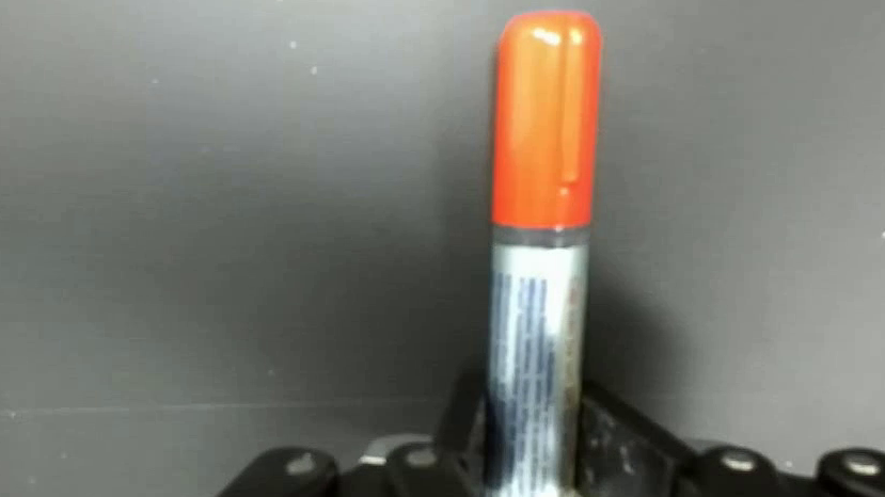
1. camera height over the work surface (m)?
The camera is at 0.164 metres.
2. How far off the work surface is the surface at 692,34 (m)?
It's 0.000 metres up.
